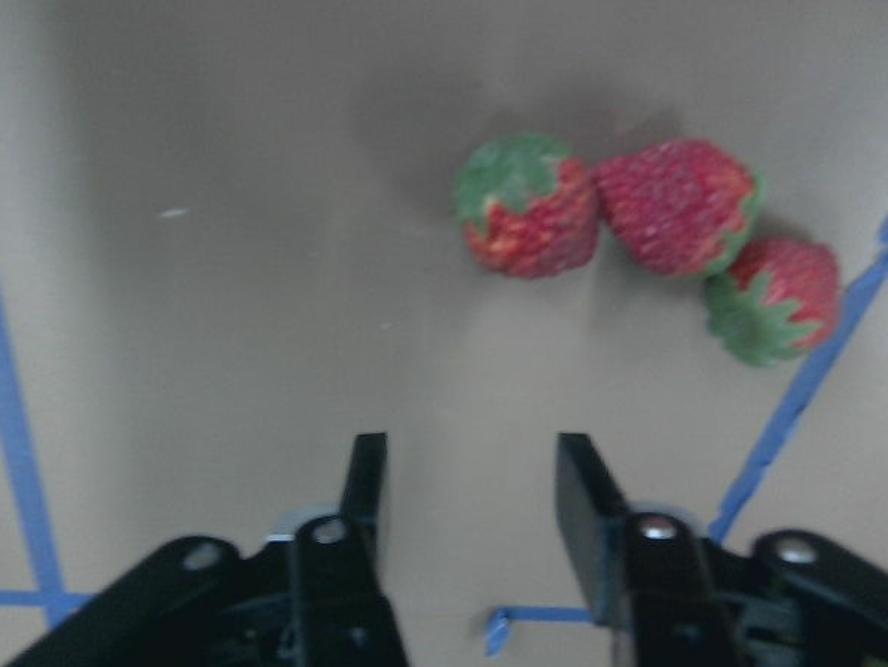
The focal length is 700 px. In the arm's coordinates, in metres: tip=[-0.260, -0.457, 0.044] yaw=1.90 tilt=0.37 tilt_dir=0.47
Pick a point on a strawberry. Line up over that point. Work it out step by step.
Strawberry: at (525, 197)
Spot straight below the gripper: (456, 349)
Error right in the picture ≈ 0.012 m
Error up in the picture ≈ 0.058 m
Picture right, in the arm's axes = (cos(yaw), sin(yaw)) = (cos(1.90), sin(1.90)) = (-0.323, 0.946)
Picture up, in the arm's axes = (-sin(yaw), cos(yaw)) = (-0.946, -0.323)
Move = error right × picture right + error up × picture up = 0.012 × (-0.323, 0.946) + 0.058 × (-0.946, -0.323) = (-0.059, -0.007) m
New position = tip + move = (-0.260, -0.457) + (-0.059, -0.007) = (-0.319, -0.464) m
Length of the move = √((-0.059)² + (-0.007)²) = 0.059 m
Lined up to begin with (within 0.02 m)? 0.059 ≥ 0.02, so no
